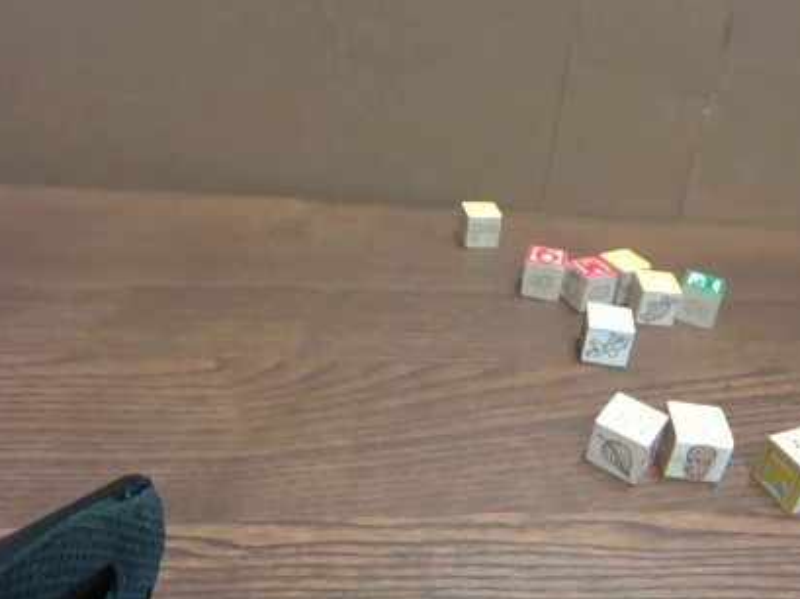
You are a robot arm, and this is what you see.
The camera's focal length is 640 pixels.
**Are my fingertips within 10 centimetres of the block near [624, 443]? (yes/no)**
No.

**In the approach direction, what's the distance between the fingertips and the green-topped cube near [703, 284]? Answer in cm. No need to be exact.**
Approx. 36 centimetres.

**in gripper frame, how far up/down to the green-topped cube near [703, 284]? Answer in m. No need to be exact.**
0.13 metres down.

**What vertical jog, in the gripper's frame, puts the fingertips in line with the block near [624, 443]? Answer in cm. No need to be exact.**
14 centimetres down.

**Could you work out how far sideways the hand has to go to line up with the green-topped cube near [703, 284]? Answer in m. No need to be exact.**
0.16 metres to the right.

